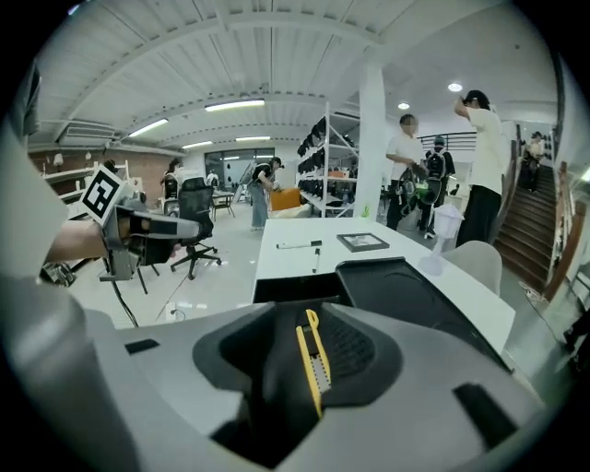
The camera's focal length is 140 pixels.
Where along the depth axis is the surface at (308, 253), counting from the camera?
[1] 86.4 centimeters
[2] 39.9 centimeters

[2] 39.9 centimeters

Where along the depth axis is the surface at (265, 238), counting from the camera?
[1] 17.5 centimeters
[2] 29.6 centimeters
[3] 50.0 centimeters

[3] 50.0 centimeters

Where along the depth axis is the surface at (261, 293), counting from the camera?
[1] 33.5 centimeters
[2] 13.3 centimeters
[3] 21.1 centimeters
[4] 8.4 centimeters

[3] 21.1 centimeters

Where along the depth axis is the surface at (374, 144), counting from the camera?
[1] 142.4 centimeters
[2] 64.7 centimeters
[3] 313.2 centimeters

[1] 142.4 centimeters

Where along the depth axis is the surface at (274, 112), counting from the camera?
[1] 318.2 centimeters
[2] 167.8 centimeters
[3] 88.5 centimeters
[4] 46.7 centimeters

[1] 318.2 centimeters

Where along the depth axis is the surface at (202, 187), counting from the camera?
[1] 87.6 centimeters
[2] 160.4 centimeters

[2] 160.4 centimeters

